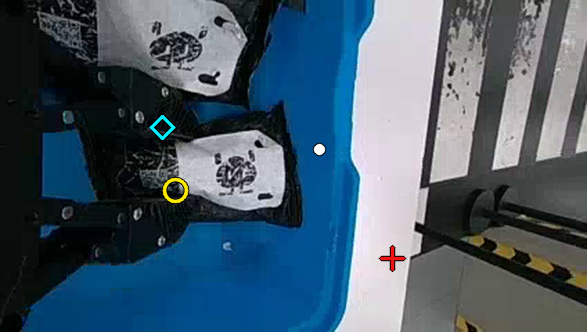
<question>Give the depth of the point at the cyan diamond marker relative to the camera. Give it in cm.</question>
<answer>approx. 15.5 centimetres</answer>
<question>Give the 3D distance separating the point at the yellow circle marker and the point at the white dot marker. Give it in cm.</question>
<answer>approx. 8.8 centimetres</answer>
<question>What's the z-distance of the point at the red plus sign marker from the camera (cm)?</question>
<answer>approx. 33.7 centimetres</answer>
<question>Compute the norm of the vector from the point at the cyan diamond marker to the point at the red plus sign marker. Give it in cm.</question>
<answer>approx. 28.5 centimetres</answer>
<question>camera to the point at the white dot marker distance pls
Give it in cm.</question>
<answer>approx. 18.8 centimetres</answer>
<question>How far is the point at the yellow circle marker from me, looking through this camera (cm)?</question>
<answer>approx. 16.6 centimetres</answer>
